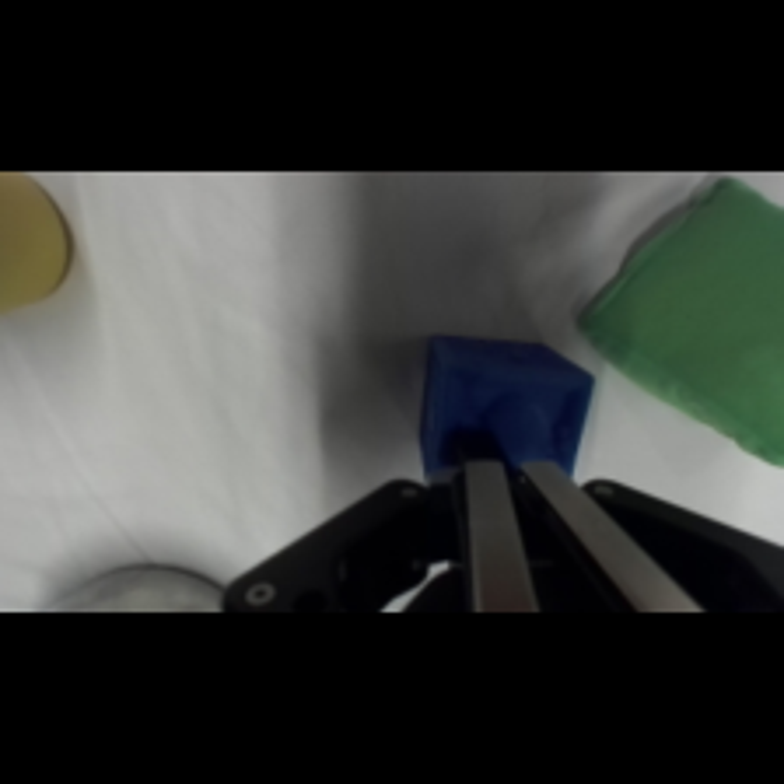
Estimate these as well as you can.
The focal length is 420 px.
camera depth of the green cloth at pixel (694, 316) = 6.7 in
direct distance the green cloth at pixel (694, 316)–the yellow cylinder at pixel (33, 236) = 10.3 in
